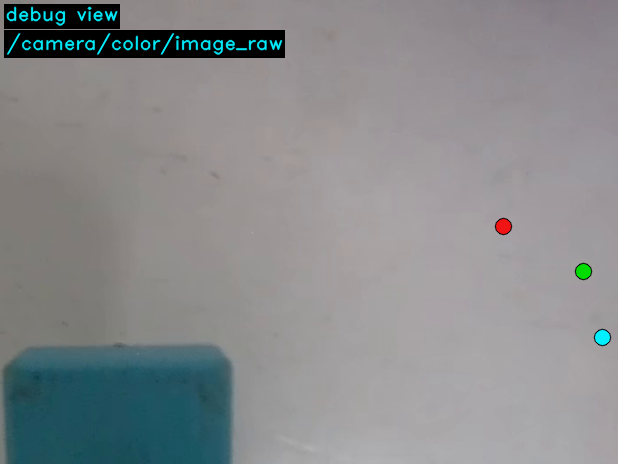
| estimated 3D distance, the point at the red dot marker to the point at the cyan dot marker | 0.029 m |
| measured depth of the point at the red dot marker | 0.128 m |
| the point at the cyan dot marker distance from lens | 0.134 m |
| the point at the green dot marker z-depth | 0.133 m |
